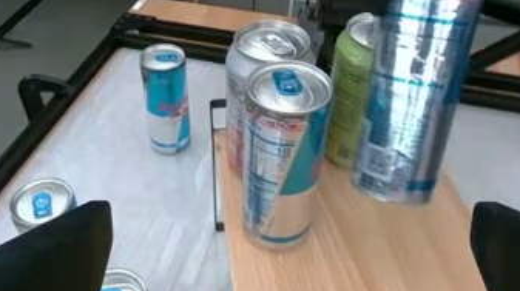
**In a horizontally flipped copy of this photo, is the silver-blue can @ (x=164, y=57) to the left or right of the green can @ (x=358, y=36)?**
right

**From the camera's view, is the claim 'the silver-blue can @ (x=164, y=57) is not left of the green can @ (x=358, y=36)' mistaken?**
yes

